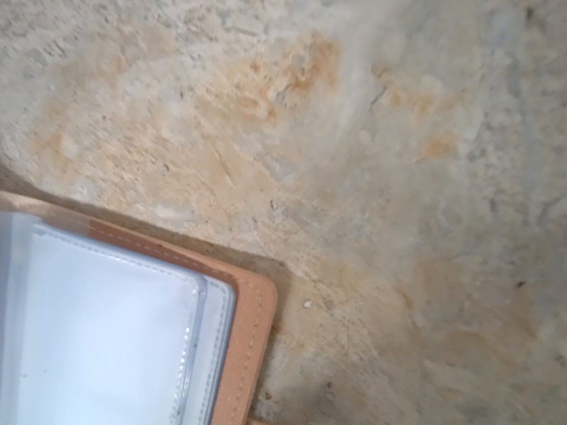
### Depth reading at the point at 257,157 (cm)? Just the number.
9.7

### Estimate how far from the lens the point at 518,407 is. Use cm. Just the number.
8.8

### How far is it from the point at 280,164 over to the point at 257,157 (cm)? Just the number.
0.6

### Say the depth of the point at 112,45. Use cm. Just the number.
10.3

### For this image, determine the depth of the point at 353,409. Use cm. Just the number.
9.5

